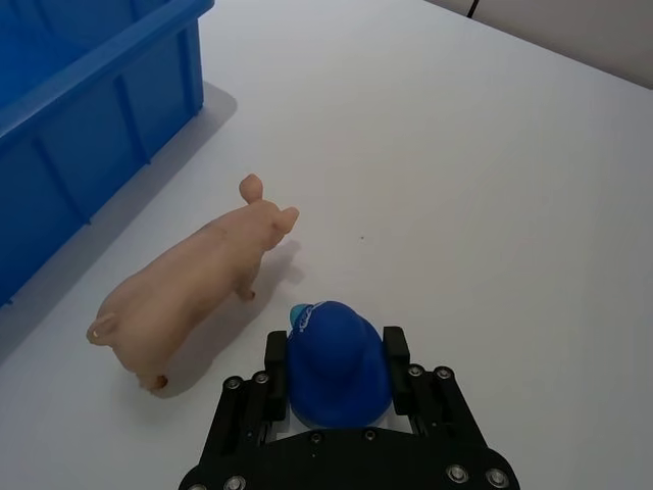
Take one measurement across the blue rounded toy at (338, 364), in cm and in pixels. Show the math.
Actual size ≈ 3.7 cm
Edge pixels: (288, 367), (385, 362)
Apparent size = √((385 - 288)² + (367 - 362)²) = 97 px
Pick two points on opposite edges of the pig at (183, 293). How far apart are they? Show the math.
Actual size ≈ 8.2 cm
Edge pixels: (118, 359), (274, 203)
Apparent size = √((274 - 118)² + (359 - 203)²) = 221 px
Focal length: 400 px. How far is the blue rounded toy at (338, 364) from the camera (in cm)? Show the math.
Distance = focal length × actual size / apparent size = 400 × 3.7 / 97 = 15.3 cm
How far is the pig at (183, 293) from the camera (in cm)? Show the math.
Distance = focal length × actual size / apparent size = 400 × 8.2 / 221 = 14.8 cm
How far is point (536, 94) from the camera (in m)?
0.329
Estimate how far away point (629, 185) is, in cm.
28.6
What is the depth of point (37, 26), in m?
0.261
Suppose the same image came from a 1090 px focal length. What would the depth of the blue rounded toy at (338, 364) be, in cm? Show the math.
Distance = focal length × actual size / apparent size = 1090 × 3.7 / 97 = 41.6 cm
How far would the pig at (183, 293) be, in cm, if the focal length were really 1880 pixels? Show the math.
Distance = focal length × actual size / apparent size = 1880 × 8.2 / 221 = 69.8 cm
